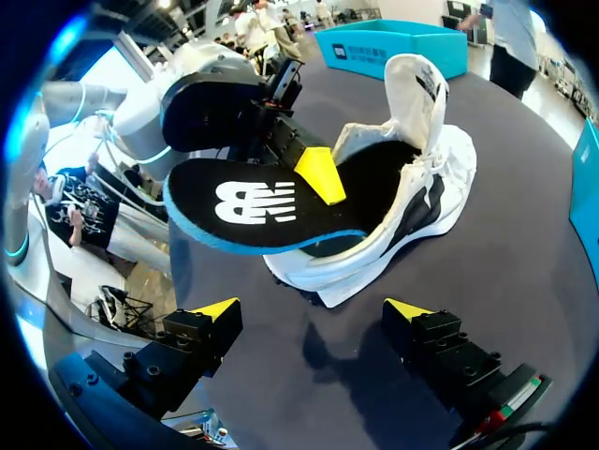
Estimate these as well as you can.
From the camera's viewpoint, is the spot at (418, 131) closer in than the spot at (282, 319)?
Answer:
yes
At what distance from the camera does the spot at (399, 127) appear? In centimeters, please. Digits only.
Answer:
14.5
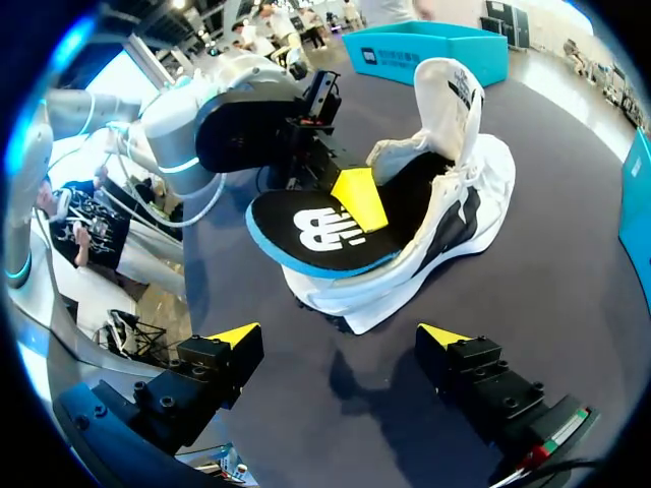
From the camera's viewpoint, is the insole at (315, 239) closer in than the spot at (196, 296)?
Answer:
yes
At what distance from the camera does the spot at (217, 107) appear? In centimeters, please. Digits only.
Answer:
10.5
